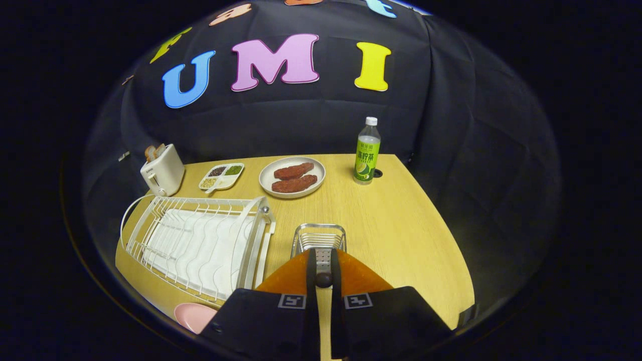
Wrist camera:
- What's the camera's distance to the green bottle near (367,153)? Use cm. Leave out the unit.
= 40.6
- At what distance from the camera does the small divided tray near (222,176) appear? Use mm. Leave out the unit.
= 506
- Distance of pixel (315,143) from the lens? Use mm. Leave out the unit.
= 695
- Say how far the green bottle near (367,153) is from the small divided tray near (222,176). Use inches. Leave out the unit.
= 19.3
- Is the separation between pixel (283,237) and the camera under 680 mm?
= Yes.
